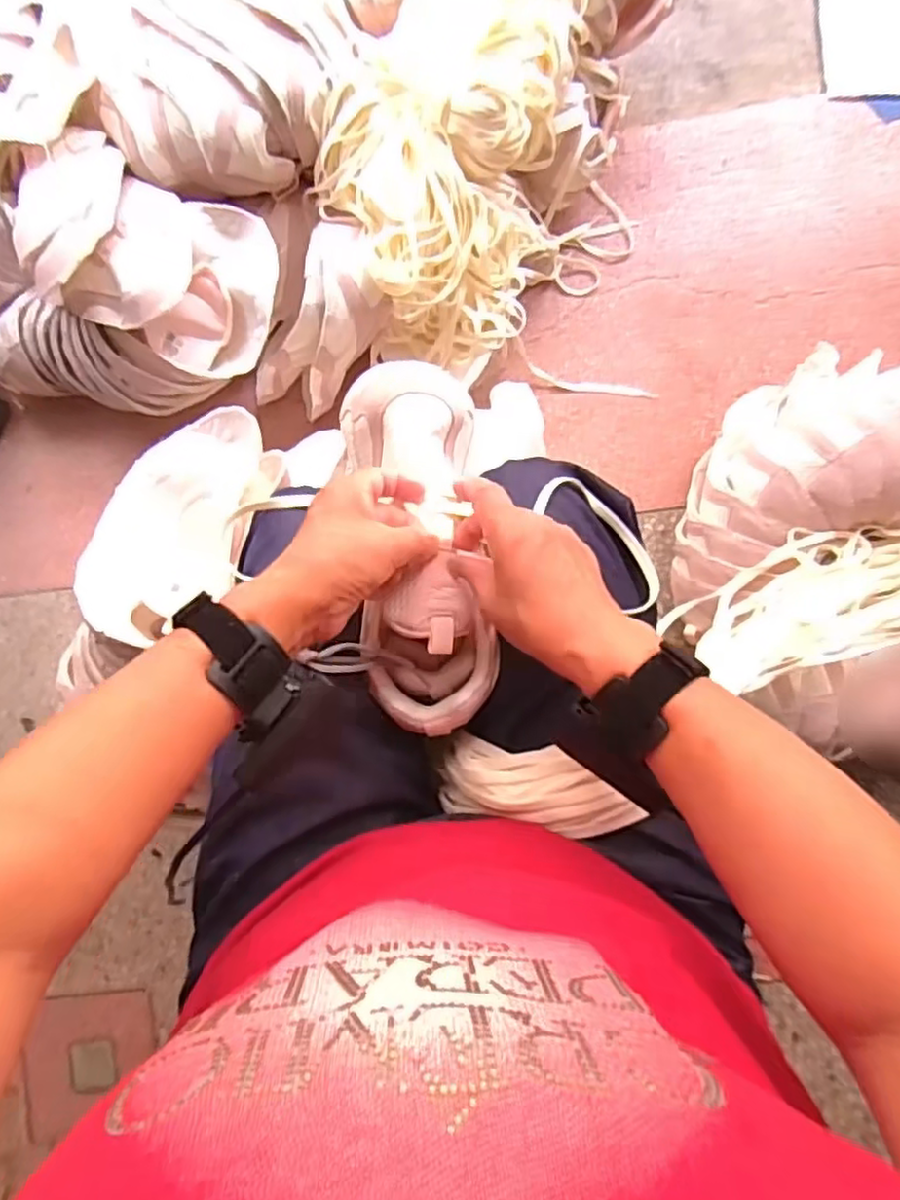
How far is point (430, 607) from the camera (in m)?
0.423
